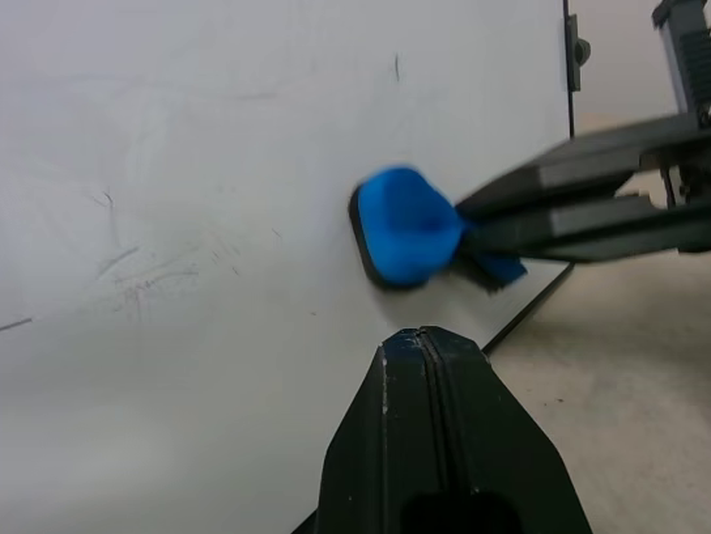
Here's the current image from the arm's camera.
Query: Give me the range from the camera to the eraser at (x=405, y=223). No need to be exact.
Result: 14 cm
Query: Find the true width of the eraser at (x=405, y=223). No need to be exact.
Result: 3 cm
